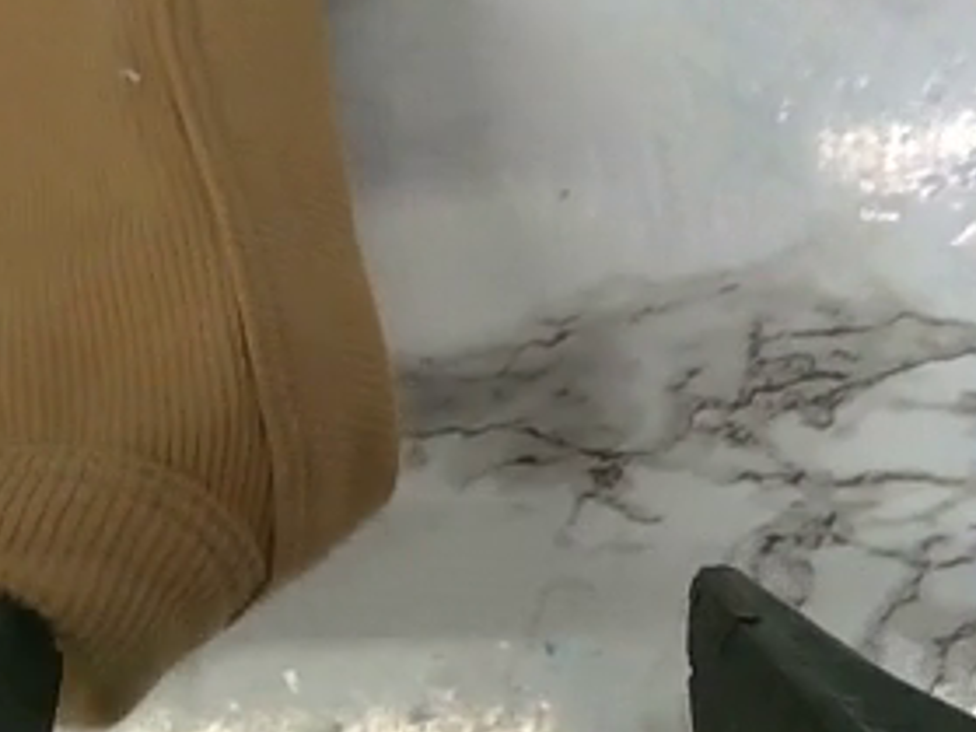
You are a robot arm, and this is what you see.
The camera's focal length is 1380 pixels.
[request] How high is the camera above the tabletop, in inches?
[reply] 9.4
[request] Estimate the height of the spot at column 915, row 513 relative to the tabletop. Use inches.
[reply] 0.0
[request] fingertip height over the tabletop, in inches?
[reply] 3.8
